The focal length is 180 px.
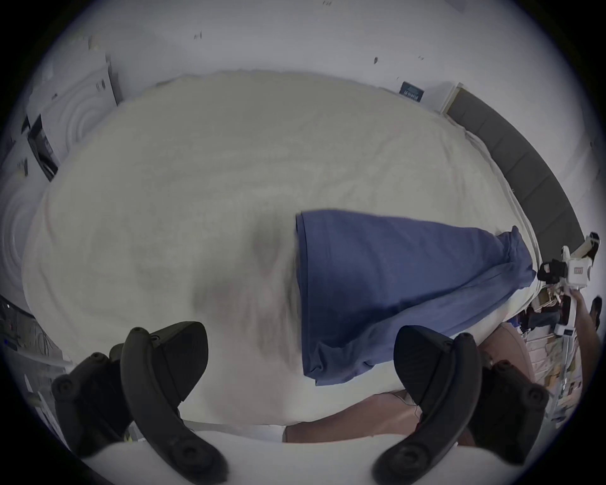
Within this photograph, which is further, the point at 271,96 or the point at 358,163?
the point at 271,96

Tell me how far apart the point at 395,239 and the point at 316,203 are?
114 millimetres

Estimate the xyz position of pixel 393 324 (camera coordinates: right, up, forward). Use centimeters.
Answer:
(9.7, -8.9, 16.6)

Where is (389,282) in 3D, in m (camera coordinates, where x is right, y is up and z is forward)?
(0.100, -0.045, 0.190)

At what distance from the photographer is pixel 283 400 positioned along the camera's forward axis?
127 millimetres

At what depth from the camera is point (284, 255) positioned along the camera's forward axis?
7.33 inches

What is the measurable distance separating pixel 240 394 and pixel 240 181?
0.810 ft

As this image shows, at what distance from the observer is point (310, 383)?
0.137m

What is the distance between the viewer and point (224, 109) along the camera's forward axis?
31.6 centimetres

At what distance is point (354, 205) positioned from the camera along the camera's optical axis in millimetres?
230

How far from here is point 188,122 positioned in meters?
0.283

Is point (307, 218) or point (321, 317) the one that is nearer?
point (321, 317)

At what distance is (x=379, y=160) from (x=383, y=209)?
119 millimetres

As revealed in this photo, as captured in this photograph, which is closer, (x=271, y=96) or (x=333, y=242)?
(x=333, y=242)

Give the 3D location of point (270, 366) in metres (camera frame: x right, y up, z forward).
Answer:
(-0.031, -0.115, 0.139)

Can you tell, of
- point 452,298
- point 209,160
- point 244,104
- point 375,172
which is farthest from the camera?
point 244,104

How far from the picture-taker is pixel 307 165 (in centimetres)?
25.0

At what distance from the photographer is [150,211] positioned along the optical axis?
0.182m

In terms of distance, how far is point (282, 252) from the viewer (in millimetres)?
187

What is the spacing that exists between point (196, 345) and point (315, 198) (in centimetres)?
20.1

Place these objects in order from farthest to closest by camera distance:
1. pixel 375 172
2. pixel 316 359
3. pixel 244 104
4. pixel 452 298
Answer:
pixel 244 104, pixel 375 172, pixel 452 298, pixel 316 359

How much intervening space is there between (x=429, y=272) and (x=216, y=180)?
0.318m

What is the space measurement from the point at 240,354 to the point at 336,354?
0.299ft
